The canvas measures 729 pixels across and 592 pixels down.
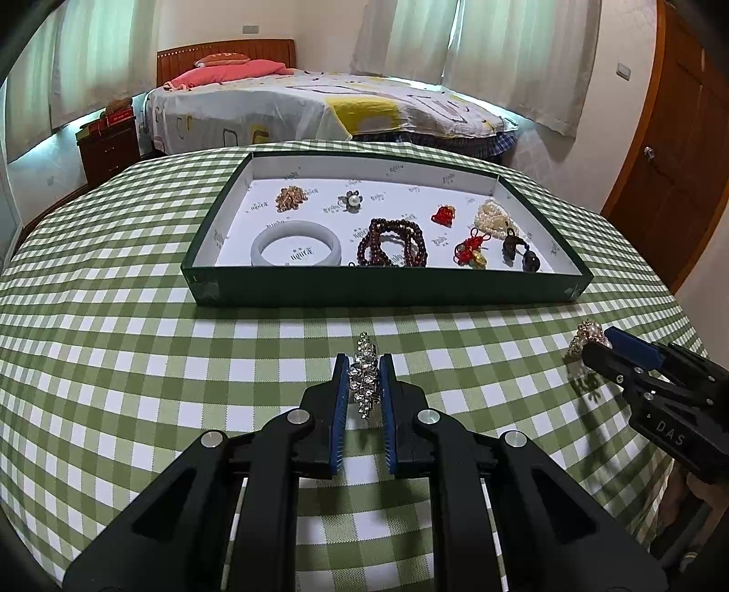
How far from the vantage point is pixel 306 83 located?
763 millimetres

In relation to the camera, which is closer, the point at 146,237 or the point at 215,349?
the point at 215,349

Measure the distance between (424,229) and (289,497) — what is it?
24.8cm

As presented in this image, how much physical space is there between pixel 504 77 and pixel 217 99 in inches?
58.28

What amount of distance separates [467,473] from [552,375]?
15.3cm

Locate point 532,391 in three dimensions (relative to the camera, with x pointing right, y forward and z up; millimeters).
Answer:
(109, 151, -64)

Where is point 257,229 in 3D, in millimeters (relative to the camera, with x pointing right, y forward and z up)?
(-94, 229, 57)

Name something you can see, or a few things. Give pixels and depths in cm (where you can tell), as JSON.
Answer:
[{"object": "crystal brooch", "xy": [363, 377], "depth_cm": 12.3}, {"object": "table", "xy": [113, 364]}, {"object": "bed", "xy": [318, 104], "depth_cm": 45.6}, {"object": "tray", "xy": [291, 291], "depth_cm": 16.4}]

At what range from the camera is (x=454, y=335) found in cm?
17.7

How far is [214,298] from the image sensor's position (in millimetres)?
160

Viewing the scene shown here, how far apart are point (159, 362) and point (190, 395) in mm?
34

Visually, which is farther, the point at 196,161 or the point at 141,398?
the point at 196,161

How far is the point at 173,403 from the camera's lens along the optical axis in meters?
0.118

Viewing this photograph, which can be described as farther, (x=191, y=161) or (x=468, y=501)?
(x=191, y=161)

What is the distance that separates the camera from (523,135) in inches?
51.14

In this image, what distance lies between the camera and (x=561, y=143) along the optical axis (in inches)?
45.87

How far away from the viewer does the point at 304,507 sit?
9.6 cm

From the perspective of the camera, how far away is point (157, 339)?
14.1 centimetres
